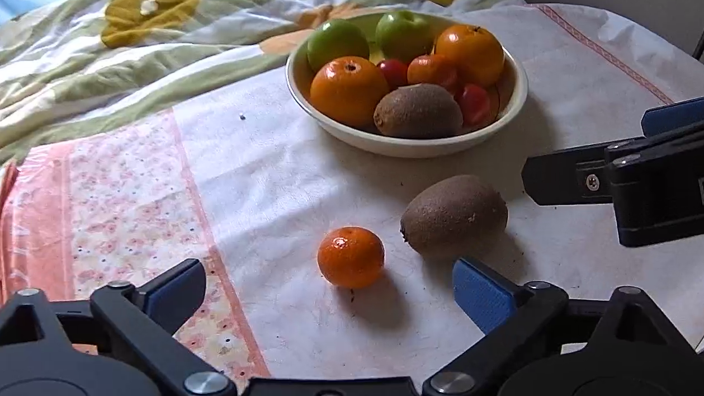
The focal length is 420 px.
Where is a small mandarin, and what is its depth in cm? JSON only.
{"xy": [352, 257], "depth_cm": 22.1}
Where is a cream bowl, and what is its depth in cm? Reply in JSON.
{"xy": [409, 147], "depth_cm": 26.7}
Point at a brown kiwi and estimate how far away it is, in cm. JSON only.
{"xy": [454, 215], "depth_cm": 22.7}
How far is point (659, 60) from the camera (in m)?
0.35
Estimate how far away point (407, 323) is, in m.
0.22
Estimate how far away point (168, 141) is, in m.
0.34
